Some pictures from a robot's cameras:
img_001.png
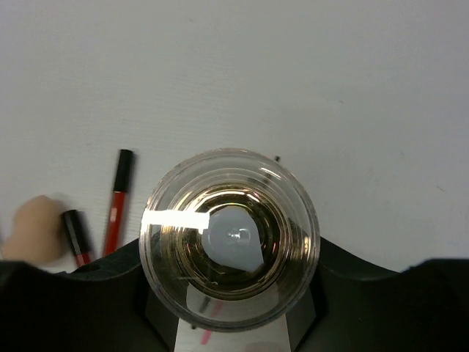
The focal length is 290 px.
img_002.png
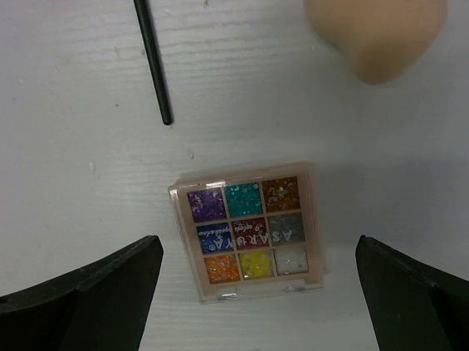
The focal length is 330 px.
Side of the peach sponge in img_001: left.
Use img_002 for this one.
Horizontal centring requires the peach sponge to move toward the left.
